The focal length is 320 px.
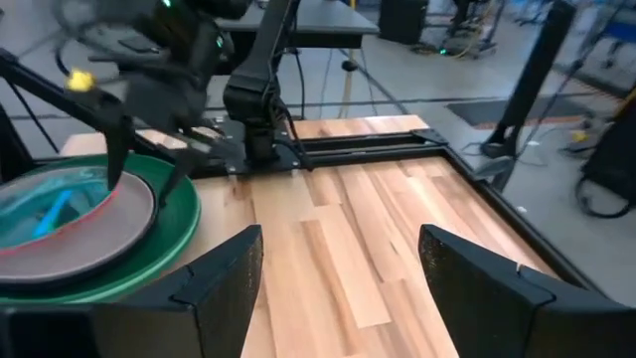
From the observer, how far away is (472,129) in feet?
8.382

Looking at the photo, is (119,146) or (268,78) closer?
(119,146)

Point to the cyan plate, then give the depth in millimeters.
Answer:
(49, 215), 403 millimeters

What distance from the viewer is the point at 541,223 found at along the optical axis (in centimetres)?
174.9

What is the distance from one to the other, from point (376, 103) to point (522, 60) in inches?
106.10

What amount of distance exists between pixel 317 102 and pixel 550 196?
1681 mm

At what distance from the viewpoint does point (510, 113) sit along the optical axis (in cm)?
211.9

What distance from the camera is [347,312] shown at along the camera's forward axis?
0.372 meters

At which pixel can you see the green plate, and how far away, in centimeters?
[170,248], 37.6 centimeters

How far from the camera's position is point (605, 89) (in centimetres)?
350.8

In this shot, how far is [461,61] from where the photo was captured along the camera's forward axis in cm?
398.3

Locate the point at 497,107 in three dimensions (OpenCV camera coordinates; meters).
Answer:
(1.669, -0.670, 2.927)

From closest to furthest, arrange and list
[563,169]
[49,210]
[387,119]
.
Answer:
1. [49,210]
2. [387,119]
3. [563,169]

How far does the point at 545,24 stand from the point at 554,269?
197.0 cm

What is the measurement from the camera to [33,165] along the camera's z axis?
47.4 centimetres

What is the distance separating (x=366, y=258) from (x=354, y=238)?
3.8cm

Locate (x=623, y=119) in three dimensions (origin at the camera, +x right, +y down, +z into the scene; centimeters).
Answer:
(175.6, -34.8, 181.4)

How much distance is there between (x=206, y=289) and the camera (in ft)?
0.204

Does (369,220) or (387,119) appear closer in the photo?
(369,220)
